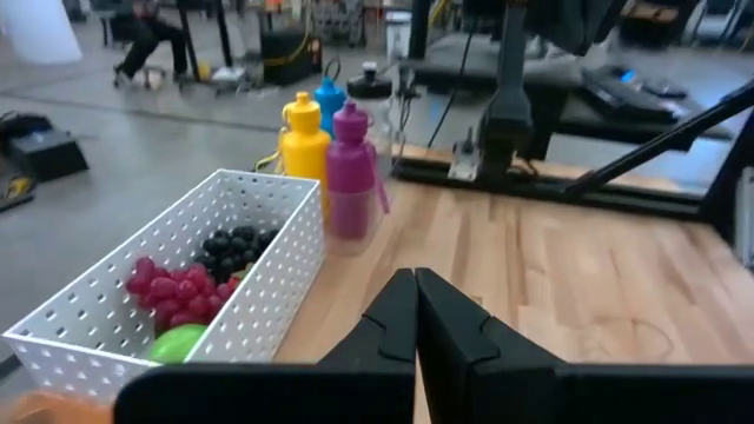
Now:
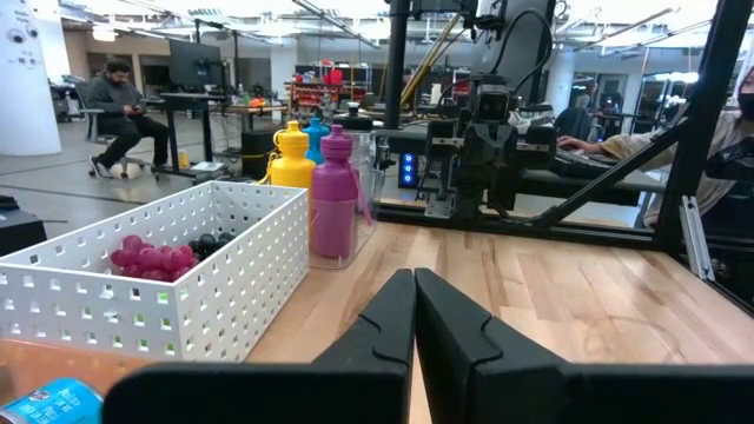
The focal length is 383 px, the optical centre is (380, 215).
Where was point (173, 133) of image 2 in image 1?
[189, 37]
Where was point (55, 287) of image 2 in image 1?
[72, 360]
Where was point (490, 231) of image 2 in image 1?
[519, 194]
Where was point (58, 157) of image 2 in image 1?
[80, 65]
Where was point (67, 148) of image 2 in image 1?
[87, 55]
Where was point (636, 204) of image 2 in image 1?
[688, 151]
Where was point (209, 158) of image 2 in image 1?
[229, 62]
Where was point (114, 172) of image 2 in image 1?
[137, 82]
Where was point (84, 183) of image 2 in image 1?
[110, 94]
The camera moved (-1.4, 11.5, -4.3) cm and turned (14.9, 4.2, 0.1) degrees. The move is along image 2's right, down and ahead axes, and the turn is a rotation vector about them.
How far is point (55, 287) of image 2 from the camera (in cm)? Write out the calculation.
Match in image 1: (72, 360)
Lens distortion: small
Corrected for the turn = (72, 360) rotated by (-14.9, -4.2, -0.1) degrees = (-32, 507)
Parallax in y = 507 - 287 = 220 px
Pixels from centre = 507 - 215 = 292 px
Depth = (focal length * move down - pixels from centre * move ahead) / parallax = (383 * 11.5 - 292 * (-4.3)) / 220 = (4404.5 - (-1255.6)) / 220 = 5660.1 / 220 = 25.7 cm
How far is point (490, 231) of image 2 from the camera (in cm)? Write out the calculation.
Match in image 1: (519, 194)
Lens distortion: small
Corrected for the turn = (519, 194) rotated by (-14.9, -4.2, -0.1) degrees = (490, 294)
Parallax in y = 294 - 231 = 63 px
Pixels from centre = 294 - 215 = 79 px
Depth = (focal length * move down - pixels from centre * move ahead) / parallax = (383 * 11.5 - 79 * (-4.3)) / 63 = (4404.5 - (-339.7)) / 63 = 4744.2 / 63 = 75.3 cm
